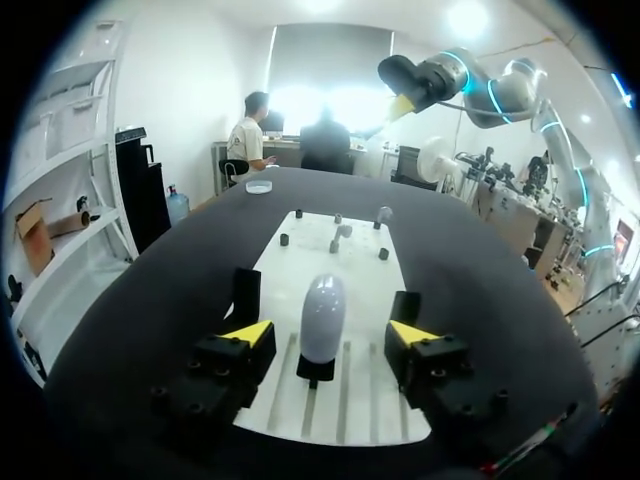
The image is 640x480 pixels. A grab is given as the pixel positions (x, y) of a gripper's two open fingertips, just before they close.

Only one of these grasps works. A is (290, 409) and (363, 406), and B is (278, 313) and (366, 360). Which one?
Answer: B

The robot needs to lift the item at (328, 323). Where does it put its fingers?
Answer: [[283, 333], [357, 339]]

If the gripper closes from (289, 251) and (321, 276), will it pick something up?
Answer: No

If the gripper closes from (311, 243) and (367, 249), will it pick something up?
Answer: Yes

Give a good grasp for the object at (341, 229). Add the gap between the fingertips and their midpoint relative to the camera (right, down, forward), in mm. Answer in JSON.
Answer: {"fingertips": [[324, 237], [356, 257]], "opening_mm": 52, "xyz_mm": [12, 2, 244]}

